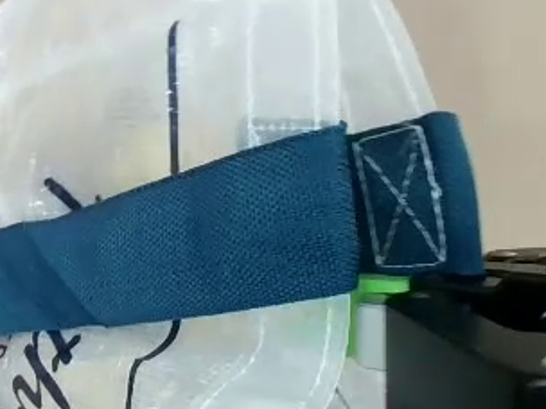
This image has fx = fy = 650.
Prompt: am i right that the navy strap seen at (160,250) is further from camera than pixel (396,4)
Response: no

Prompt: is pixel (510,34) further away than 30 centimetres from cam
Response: yes

